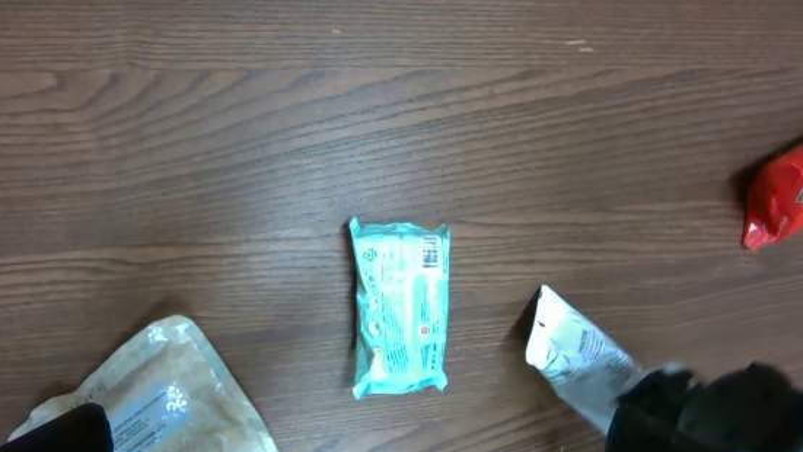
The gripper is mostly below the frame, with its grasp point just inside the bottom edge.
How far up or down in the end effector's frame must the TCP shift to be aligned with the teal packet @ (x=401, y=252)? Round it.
3 inches down.
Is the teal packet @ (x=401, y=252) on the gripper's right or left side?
right
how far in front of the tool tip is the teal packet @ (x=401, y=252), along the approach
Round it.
Roughly 10 inches.
